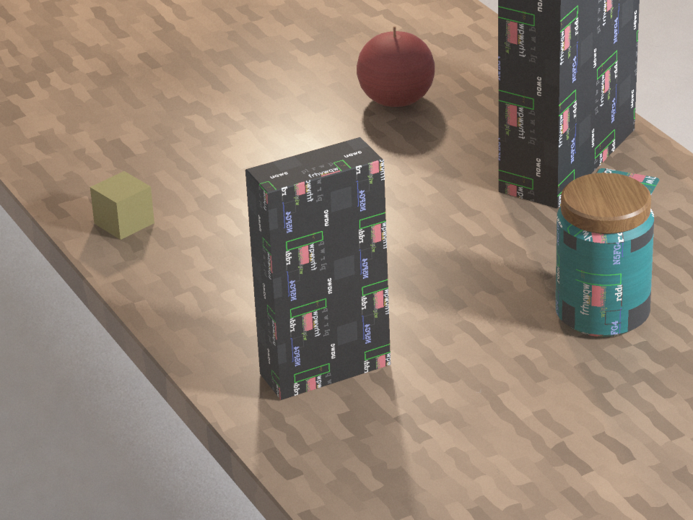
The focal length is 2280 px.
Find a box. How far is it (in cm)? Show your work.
Pixel: (320, 266)
Edge pixels: (253, 273), (387, 263)
Size in pixels = √((387 - 253)² + (273 - 263)²) = 134 px
Actual size ≈ 10.0 cm
Distance from the camera = focal length · actual size / size in pixels = 2280 · 10.0 / 134 = 170.1 cm
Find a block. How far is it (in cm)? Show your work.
Pixel: (122, 205)
Edge pixels: (94, 218), (151, 191)
Size in pixels = √((151 - 94)² + (218 - 191)²) = 63 px
Actual size ≈ 5.6 cm
Distance from the camera = focal length · actual size / size in pixels = 2280 · 5.6 / 63 = 202.7 cm
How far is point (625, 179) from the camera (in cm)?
175.7
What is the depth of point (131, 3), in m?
2.29
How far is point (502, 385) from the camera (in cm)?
172.7
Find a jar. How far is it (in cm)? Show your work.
Pixel: (604, 254)
Edge pixels: (603, 336), (606, 173)
Size in pixels = √((606 - 603)² + (336 - 173)²) = 163 px
Actual size ≈ 12.6 cm
Distance from the camera = focal length · actual size / size in pixels = 2280 · 12.6 / 163 = 176.2 cm
